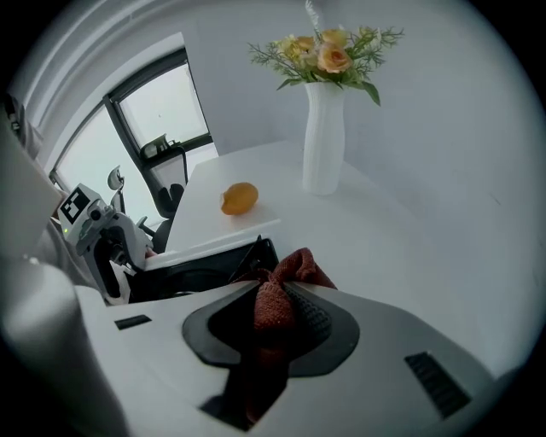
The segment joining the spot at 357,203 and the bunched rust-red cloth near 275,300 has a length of 30.4 cm.
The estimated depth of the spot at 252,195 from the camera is 27.9 cm.
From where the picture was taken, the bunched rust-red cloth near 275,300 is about 8.7 cm away.
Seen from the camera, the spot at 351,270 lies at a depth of 18.8 cm.
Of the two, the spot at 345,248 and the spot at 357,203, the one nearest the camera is the spot at 345,248.
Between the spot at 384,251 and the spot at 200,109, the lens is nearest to the spot at 384,251.
